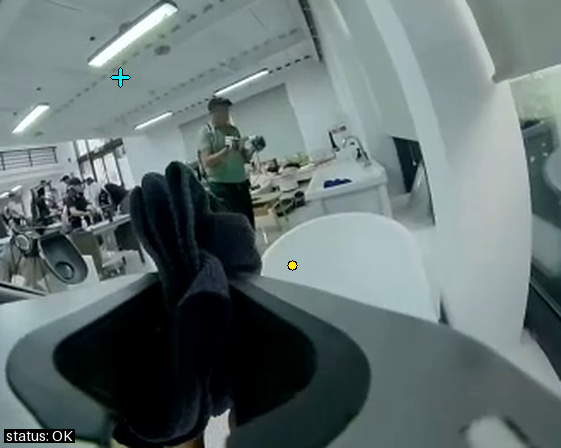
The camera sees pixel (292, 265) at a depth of 1.41m.
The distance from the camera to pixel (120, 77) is 2.75m.
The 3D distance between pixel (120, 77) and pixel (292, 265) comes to 3.48m.
